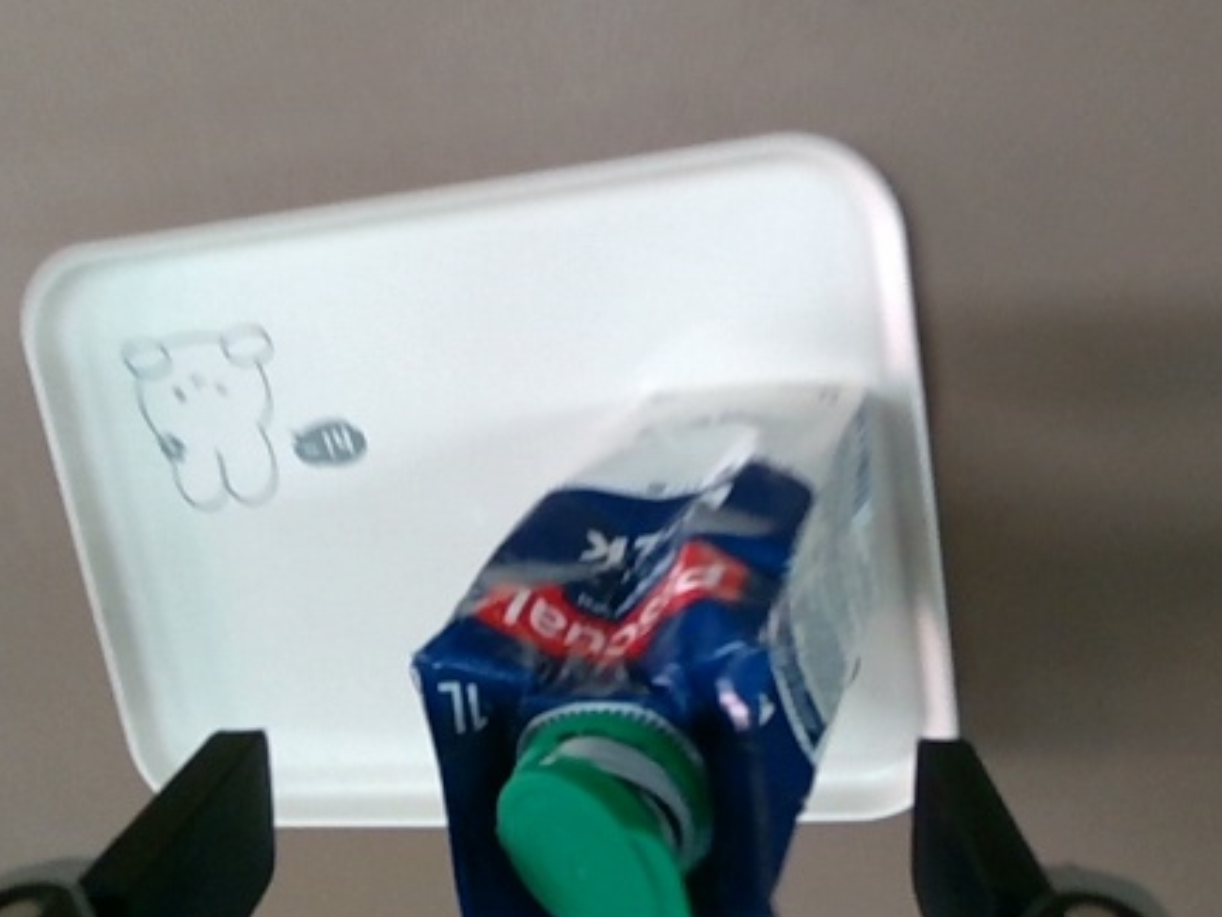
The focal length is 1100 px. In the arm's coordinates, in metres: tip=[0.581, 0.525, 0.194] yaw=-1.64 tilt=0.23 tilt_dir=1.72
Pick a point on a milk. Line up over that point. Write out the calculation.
Milk: pixel (670, 644)
Where the gripper would land: (614, 747)
Error right in the image ≈ 0.005 m
Error up in the image ≈ 0.010 m
Image right, in the arm's axes = (cos(yaw), sin(yaw)) = (cos(-1.64), sin(-1.64)) = (-0.069, -0.998)
Image up, in the arm's axes = (-sin(yaw), cos(yaw)) = (0.998, -0.069)
Move = error right · image right + error up · image up = 0.005 · (-0.069, -0.998) + 0.010 · (0.998, -0.069) = (0.010, -0.006) m
Target = tip + move = (0.581, 0.525) + (0.010, -0.006) = (0.591, 0.519) m
Distance to move = √(0.010² + (-0.006)²) = 0.012 m
Already lined up (within 0.02 m)? 0.012 < 0.02, so yes
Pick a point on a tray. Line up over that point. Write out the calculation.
Tray: pixel (472, 393)
Where the gripper would land: (614, 747)
Error right in the image ≈ -0.098 m
Error up in the image ≈ 0.020 m
Image right, in the arm's axes = (cos(yaw), sin(yaw)) = (cos(-1.64), sin(-1.64)) = (-0.069, -0.998)
Image up, in the arm's axes = (-sin(yaw), cos(yaw)) = (0.998, -0.069)
Move = error right · image right + error up · image up = -0.098 · (-0.069, -0.998) + 0.020 · (0.998, -0.069) = (0.027, 0.096) m
Target = tip + move = (0.581, 0.525) + (0.027, 0.096) = (0.608, 0.621) m
Distance to move = √(0.027² + 0.096²) = 0.100 m
Already lined up (within 0.02 m)? 0.100 ≥ 0.02, so no
